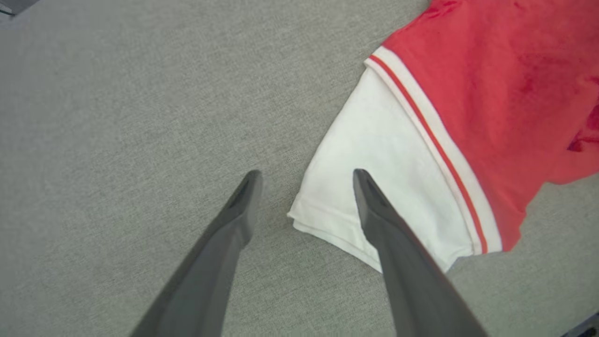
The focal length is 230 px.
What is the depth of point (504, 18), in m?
0.15
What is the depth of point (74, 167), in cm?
15.7
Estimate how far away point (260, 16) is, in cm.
16.0
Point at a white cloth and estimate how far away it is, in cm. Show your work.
Location: (373, 141)
Edge pixels: (321, 142), (461, 214)
Size in the image = √((461 − 321)² + (214 − 142)²) = 157 px
Real size ≈ 10.7 cm
Depth = focal length × real size ÷ size in the image = 230 × 10.7 ÷ 157 = 15.7 cm
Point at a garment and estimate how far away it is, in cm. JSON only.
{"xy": [485, 69], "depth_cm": 15.2}
